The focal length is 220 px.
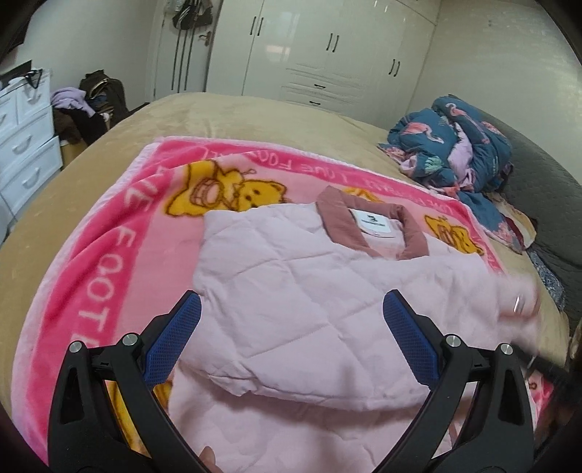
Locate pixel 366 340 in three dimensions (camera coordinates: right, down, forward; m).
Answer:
(0.066, 0.095, 0.172)

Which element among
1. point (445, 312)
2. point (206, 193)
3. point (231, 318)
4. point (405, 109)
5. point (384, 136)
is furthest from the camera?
point (405, 109)

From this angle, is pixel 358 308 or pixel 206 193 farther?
pixel 206 193

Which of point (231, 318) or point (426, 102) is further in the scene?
point (426, 102)

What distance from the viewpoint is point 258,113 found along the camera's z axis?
939mm

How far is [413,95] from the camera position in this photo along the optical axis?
2129 millimetres

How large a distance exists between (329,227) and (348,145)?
685mm

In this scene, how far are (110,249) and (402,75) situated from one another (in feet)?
9.83

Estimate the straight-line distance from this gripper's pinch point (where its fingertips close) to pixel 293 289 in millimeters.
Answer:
74

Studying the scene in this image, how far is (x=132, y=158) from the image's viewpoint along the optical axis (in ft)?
1.40

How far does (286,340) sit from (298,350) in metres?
0.01

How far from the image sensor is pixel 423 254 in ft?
1.17

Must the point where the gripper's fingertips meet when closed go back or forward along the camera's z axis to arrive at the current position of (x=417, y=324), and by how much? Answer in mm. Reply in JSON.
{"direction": "back", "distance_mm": 53}

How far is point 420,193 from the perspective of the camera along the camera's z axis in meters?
0.65

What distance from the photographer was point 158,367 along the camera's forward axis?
0.200 ft

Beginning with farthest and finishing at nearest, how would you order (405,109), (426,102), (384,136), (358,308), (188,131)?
(405,109), (426,102), (384,136), (188,131), (358,308)

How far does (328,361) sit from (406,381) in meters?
0.08

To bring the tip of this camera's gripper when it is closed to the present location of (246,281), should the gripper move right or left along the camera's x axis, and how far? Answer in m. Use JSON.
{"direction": "left", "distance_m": 0.041}

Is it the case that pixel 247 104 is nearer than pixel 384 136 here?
Yes

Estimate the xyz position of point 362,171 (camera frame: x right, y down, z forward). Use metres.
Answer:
(0.211, -0.179, 0.625)

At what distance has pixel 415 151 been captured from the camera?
31.65 inches

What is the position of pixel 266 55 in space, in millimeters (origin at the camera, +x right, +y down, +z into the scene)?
(-248, -1775, 1732)

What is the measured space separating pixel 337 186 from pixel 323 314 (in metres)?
0.39

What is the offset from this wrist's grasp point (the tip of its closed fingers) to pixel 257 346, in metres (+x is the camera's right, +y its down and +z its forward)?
(-0.026, 0.055, 0.027)

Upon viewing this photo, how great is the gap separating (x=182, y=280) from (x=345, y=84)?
256.6 cm

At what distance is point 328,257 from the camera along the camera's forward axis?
0.24 meters

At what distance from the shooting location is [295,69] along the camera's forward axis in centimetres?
188.1
